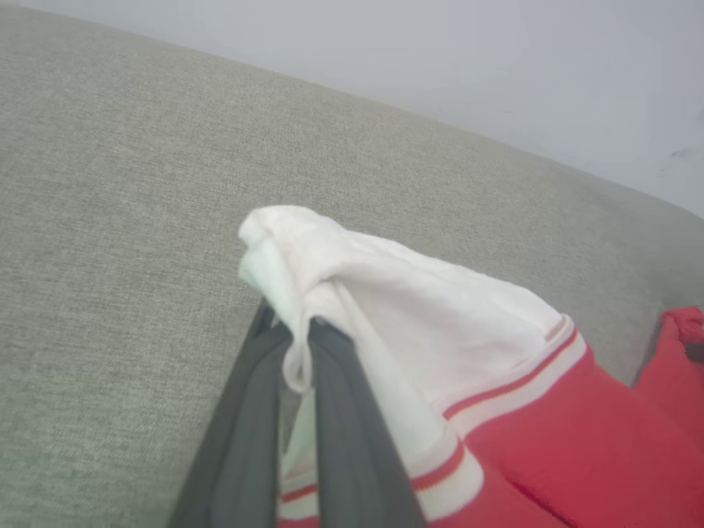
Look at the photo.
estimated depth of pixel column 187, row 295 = 6.4in
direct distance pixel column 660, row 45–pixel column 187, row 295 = 29.1in
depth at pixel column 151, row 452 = 4.9in
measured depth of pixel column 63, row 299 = 5.5in
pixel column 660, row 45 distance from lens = 21.3in
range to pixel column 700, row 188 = 30.6in
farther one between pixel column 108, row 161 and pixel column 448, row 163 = pixel column 448, row 163
